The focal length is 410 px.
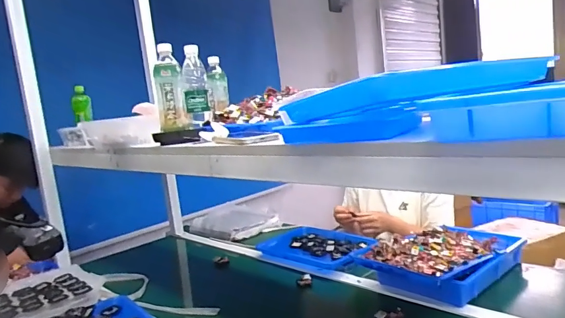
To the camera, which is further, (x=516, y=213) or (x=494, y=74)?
(x=516, y=213)

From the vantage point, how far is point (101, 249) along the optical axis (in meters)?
1.828

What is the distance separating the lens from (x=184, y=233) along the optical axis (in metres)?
1.569

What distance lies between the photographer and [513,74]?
0.564 m

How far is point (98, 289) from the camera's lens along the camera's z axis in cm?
107.9

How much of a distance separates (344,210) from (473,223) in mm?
1730

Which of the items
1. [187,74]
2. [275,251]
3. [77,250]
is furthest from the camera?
[77,250]

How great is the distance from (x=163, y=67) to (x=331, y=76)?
2108 millimetres

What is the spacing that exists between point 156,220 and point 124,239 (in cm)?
39.0

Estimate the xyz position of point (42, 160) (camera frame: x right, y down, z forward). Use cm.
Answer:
(-71.0, 0.5, 120.7)

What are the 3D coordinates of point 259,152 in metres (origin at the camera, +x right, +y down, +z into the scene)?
(-0.032, -0.009, 0.578)

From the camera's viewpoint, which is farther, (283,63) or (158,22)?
(283,63)

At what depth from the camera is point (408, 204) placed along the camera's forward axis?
1.304 meters

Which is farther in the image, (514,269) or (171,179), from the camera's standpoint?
(171,179)

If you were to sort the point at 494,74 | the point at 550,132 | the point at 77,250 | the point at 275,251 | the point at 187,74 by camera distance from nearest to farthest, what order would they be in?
the point at 550,132 < the point at 494,74 < the point at 187,74 < the point at 275,251 < the point at 77,250

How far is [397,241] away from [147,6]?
46.27 inches

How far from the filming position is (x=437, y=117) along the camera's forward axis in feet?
1.289

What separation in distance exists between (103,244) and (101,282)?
800mm

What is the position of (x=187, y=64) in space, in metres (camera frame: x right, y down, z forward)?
(-0.219, -0.219, 0.943)

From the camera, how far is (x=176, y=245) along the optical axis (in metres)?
1.609

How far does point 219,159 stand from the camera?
2.226ft

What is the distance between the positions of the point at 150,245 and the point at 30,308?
56.4cm

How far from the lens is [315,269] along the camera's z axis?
43.52 inches
